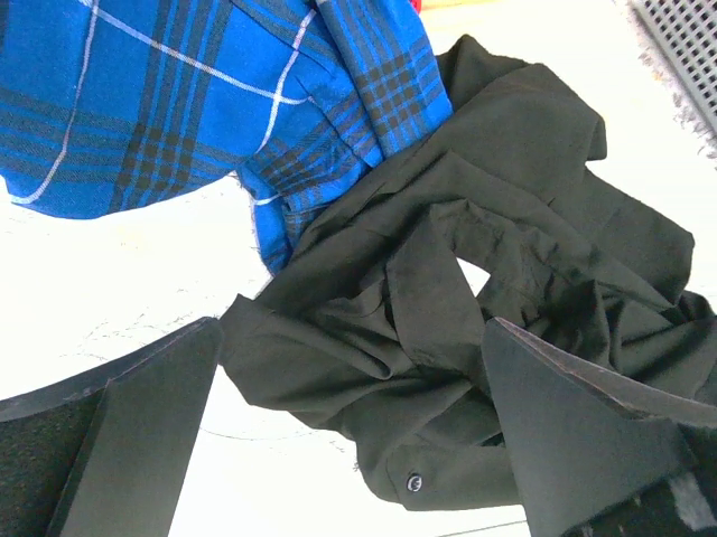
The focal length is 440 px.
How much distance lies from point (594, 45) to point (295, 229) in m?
0.390

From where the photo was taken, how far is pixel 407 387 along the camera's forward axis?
281 millimetres

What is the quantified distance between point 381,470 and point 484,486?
0.276ft

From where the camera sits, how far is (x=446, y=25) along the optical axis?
1.302 ft

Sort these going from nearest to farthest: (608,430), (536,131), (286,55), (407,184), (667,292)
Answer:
(608,430)
(286,55)
(407,184)
(536,131)
(667,292)

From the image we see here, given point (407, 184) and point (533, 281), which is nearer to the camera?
point (407, 184)

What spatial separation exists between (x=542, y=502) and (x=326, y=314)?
7.09 inches

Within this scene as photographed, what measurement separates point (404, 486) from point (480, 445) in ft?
0.199

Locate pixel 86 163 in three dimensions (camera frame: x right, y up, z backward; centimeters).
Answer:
(-13.5, 5.5, -21.1)

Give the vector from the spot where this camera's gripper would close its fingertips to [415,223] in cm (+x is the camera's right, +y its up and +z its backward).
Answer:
(3.9, 5.2, -13.1)

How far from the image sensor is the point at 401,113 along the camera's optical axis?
0.275 meters

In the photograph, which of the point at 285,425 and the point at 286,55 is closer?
the point at 286,55

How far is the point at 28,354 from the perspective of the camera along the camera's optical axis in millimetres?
292

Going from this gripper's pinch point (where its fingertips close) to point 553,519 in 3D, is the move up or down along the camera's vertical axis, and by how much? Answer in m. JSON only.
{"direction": "down", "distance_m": 0.038}

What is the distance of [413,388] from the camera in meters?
0.281

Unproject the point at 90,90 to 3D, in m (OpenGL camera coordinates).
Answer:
(-0.121, 0.083, -0.193)

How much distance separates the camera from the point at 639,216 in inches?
14.35

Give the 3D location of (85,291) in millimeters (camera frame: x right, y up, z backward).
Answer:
(-196, -12, -307)

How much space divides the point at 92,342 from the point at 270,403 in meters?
0.134

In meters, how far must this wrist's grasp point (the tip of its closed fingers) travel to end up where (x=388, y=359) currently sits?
0.127

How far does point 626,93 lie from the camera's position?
44.9cm

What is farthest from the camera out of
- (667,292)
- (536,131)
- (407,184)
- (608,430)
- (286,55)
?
(667,292)

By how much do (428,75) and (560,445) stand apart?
0.823 ft

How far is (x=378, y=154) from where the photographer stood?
11.19 inches

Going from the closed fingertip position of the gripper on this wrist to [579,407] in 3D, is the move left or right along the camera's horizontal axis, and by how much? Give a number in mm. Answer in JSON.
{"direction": "right", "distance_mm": 48}

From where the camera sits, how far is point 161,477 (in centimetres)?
10.7

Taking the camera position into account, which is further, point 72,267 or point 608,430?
point 72,267
